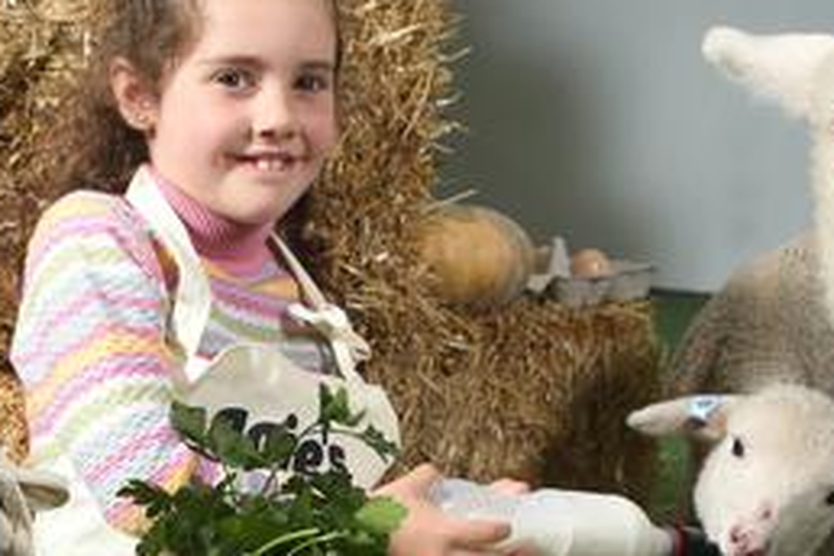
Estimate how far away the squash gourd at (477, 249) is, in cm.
381.4
